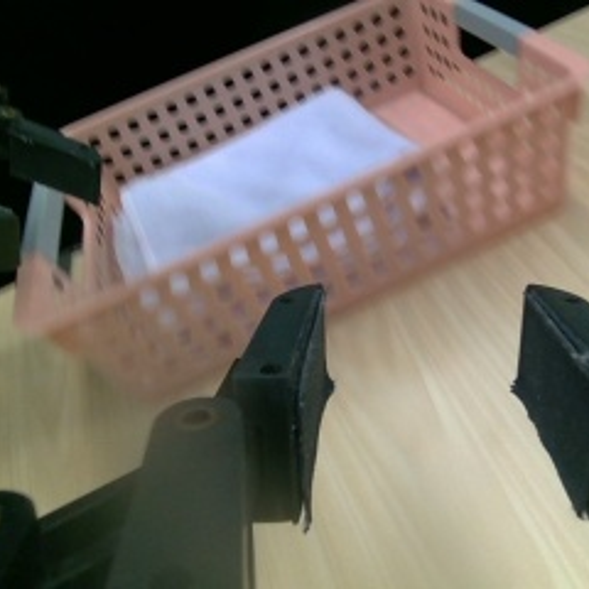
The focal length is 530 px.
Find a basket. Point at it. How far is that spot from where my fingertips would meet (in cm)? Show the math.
Where the fingertips would meet: at (418, 335), depth ≈ 11.2 cm
Basket: at (158, 327), depth ≈ 25.5 cm
Ahead = object depth - fingertip depth = 25.5 - 11.2 = 14.3 cm
Right of the fingertips ≈ -11.3 cm
Down from the fingertips ≈ 0.7 cm
Distance = sqrt(ahead^2 + right^2 + down^2) = sqrt(14.3^2 + (-11.3)^2 + 0.7^2) = 18.2 cm
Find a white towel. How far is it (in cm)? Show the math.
Location: (325, 141)
Edges: (116, 237), (374, 118)
Size in the image = sqrt((374 - 116)^2 + (237 - 118)^2) = 284 px
Physical size ≈ 19.6 cm
Depth = focal length * physical size / size in the image = 530 * 19.6 / 284 = 36.6 cm
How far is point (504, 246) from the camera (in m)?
0.30
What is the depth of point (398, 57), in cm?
40.8
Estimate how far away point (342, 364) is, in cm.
27.7
